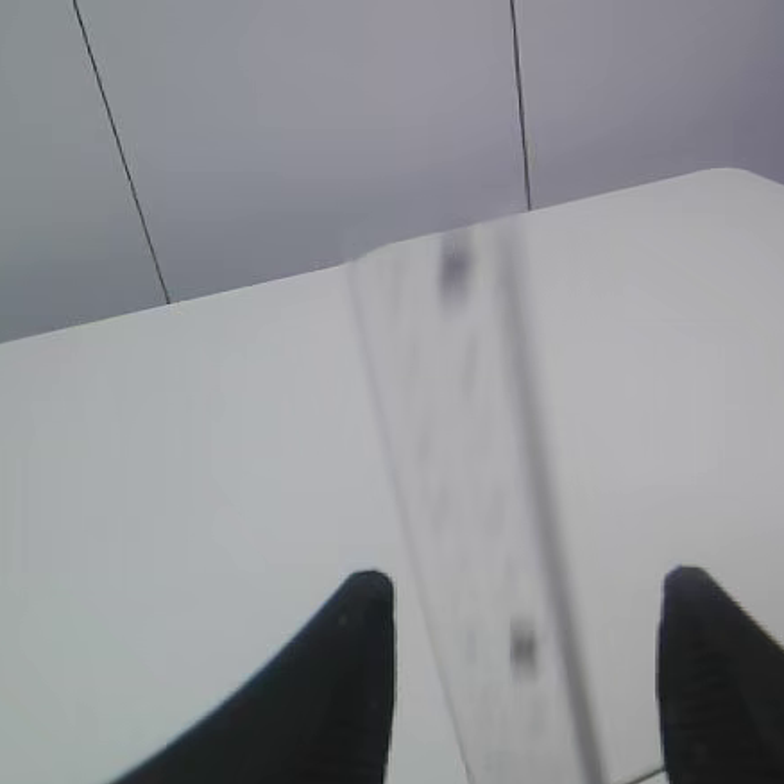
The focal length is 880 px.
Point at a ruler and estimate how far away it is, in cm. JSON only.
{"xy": [444, 332], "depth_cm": 68.2}
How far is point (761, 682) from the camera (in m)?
0.088
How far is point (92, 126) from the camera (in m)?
0.791
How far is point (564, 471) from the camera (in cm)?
51.2
